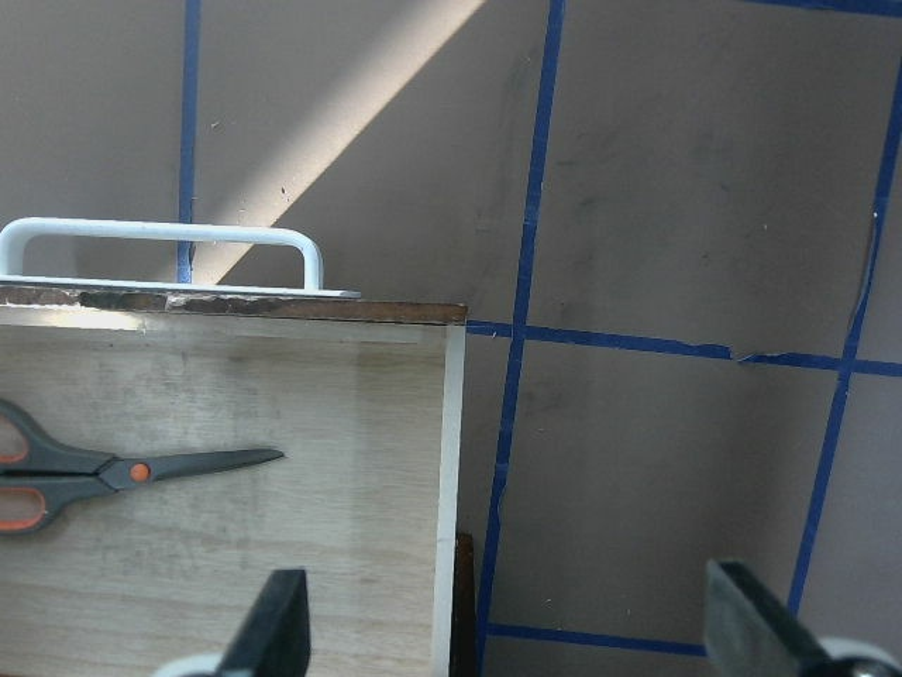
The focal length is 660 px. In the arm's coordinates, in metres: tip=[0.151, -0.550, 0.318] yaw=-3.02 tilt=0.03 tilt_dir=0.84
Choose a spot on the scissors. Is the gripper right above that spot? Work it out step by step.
Scissors: at (45, 473)
Spot straight below the gripper: (482, 368)
Gap right in the picture ≈ -0.246 m
Gap up in the picture ≈ -0.036 m
Picture right, in the arm's axes = (cos(yaw), sin(yaw)) = (cos(-3.02), sin(-3.02)) = (-0.993, -0.121)
Picture up, in the arm's axes = (-sin(yaw), cos(yaw)) = (0.121, -0.993)
Move = gap right × picture right + gap up × picture up = -0.246 × (-0.993, -0.121) + (-0.036) × (0.121, -0.993) = (0.240, 0.066) m
Target = tip + move = (0.151, -0.550) + (0.240, 0.066) = (0.391, -0.484) m
Length of the move = √(0.240² + 0.066²) = 0.249 m
Lined up (within 0.02 m)? 0.249 ≥ 0.02, so no
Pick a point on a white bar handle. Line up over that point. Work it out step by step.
White bar handle: at (20, 232)
Spot straight below the gripper: (482, 368)
Gap right in the picture ≈ -0.233 m
Gap up in the picture ≈ 0.096 m
Picture right, in the arm's axes = (cos(yaw), sin(yaw)) = (cos(-3.02), sin(-3.02)) = (-0.993, -0.121)
Picture up, in the arm's axes = (-sin(yaw), cos(yaw)) = (0.121, -0.993)
Move = gap right × picture right + gap up × picture up = -0.233 × (-0.993, -0.121) + 0.096 × (0.121, -0.993) = (0.243, -0.067) m
Target = tip + move = (0.151, -0.550) + (0.243, -0.067) = (0.394, -0.617) m
Length of the move = √(0.243² + (-0.067)²) = 0.252 m
Lined up to begin with (within 0.02 m)? 0.252 ≥ 0.02, so no
